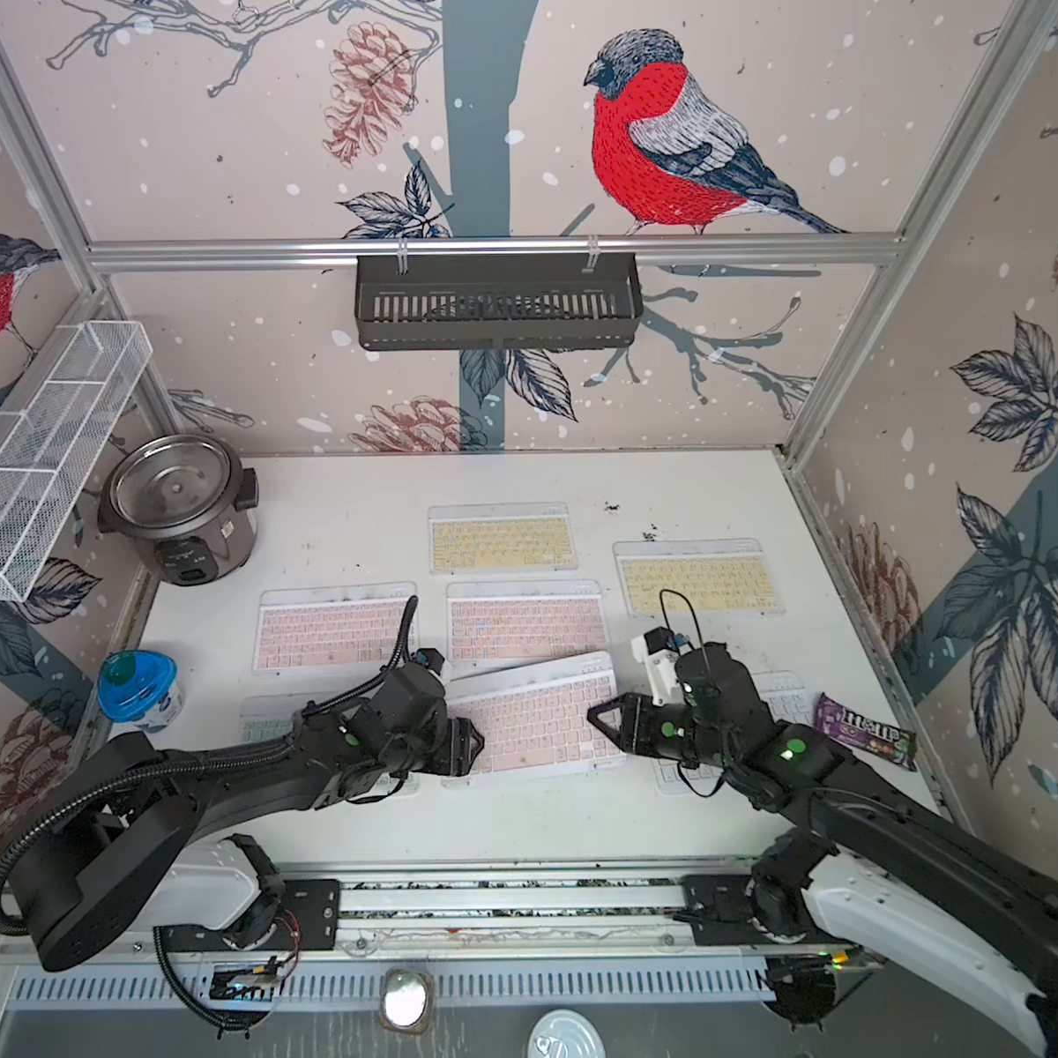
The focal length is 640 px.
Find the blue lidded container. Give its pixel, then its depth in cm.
(134, 685), 83.9 cm
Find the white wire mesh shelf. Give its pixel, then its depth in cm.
(92, 368), 92.6 cm
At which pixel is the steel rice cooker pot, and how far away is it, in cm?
(195, 517), 91.8 cm
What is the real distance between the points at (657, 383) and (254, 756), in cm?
93.9
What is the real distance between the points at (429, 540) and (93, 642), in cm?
55.3
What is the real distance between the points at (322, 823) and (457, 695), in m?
0.240
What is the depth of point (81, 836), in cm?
45.0
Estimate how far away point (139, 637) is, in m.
0.994
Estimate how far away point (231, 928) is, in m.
0.629
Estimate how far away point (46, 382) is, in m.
0.828
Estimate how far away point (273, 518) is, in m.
1.144
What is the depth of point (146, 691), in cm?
81.8
